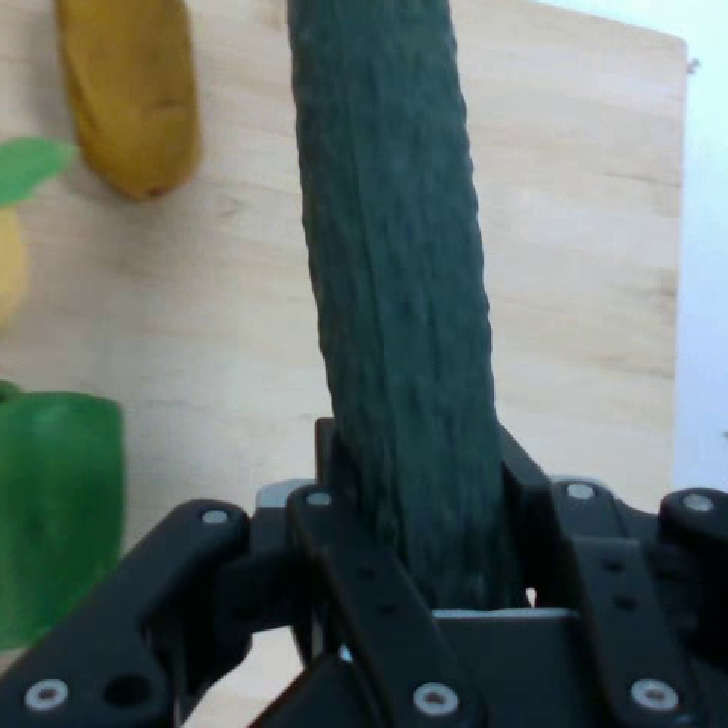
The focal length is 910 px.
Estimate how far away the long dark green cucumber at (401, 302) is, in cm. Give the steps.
True span: about 2.9 cm
Opposite edges: (318, 312), (484, 293)
Apparent span = sqrt((484 - 318)^2 + (312 - 293)^2) = 167 px
Distance = focal length * true span / apparent span = 910 * 2.9 / 167 = 15.8 cm
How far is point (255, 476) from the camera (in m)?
0.338
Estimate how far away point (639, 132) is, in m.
0.402
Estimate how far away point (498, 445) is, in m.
0.159
